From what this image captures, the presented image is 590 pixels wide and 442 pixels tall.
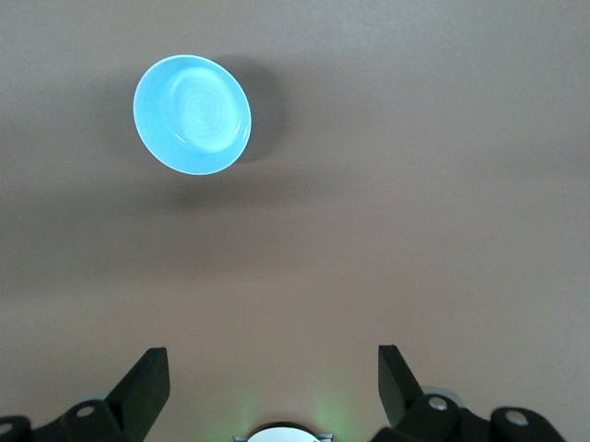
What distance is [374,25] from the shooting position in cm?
36.1

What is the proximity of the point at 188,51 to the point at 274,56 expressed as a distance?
0.091 m

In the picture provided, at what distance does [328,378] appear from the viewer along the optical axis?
588mm

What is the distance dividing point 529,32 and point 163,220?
465 millimetres

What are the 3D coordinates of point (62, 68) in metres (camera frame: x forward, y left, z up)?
(0.384, 0.256, 0.168)

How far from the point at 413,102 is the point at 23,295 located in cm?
60.0

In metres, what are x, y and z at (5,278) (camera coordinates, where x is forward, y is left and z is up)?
(0.510, 0.422, -0.081)

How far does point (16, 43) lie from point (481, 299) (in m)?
0.652

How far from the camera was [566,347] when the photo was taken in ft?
1.801

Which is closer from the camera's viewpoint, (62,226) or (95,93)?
(95,93)

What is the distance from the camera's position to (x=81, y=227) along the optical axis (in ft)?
1.548

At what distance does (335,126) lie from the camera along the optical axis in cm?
40.7

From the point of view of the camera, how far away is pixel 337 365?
22.58 inches

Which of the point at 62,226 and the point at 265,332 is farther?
the point at 265,332

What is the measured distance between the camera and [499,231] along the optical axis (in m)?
0.462

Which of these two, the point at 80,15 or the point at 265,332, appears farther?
the point at 265,332

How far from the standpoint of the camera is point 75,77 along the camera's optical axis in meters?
0.389

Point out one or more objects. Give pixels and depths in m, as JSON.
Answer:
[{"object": "blue bowl", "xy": [192, 114], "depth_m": 0.402}]
